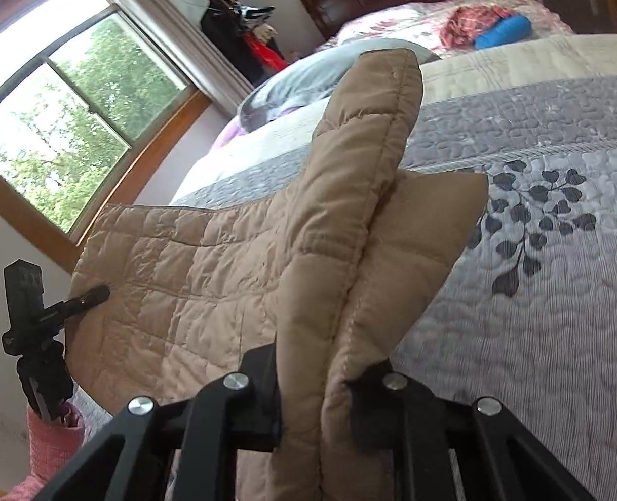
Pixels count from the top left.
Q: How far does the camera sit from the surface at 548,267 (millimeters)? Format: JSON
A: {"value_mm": 212}
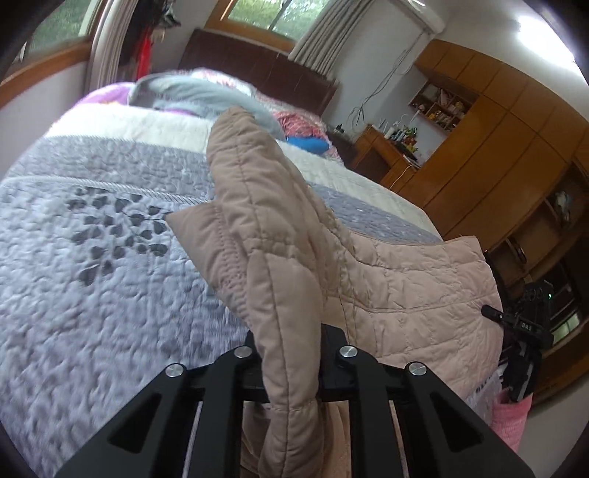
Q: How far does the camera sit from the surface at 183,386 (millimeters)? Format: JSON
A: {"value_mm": 61}
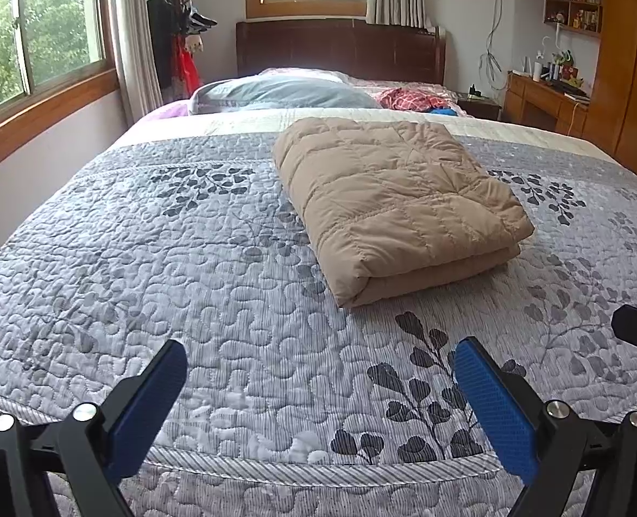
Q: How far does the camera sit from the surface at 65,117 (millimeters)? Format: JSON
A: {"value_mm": 1168}
